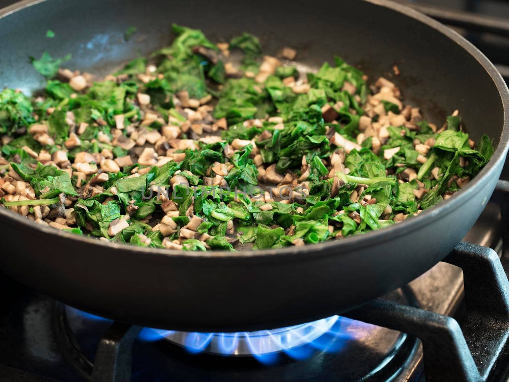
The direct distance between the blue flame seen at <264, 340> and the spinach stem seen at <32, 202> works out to 12 cm.
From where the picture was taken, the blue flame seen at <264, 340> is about 39 cm away.
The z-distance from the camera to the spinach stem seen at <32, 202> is 40 cm.
